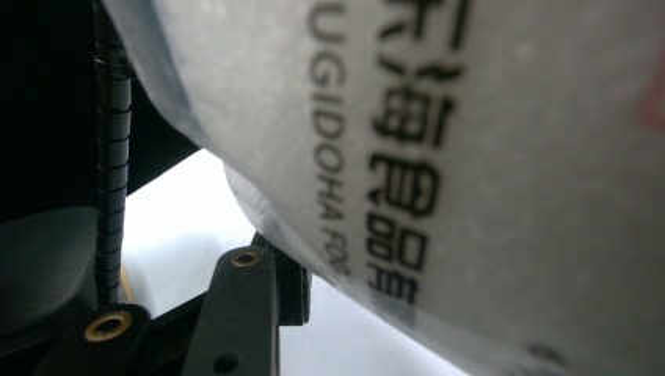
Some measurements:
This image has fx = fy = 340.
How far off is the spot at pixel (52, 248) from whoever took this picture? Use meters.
0.181 m
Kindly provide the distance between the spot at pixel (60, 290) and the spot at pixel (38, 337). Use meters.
0.021 m
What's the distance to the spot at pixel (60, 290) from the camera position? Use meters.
0.160 m
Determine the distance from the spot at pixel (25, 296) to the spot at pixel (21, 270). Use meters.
0.020 m
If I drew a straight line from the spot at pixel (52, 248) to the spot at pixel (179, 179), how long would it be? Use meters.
0.171 m
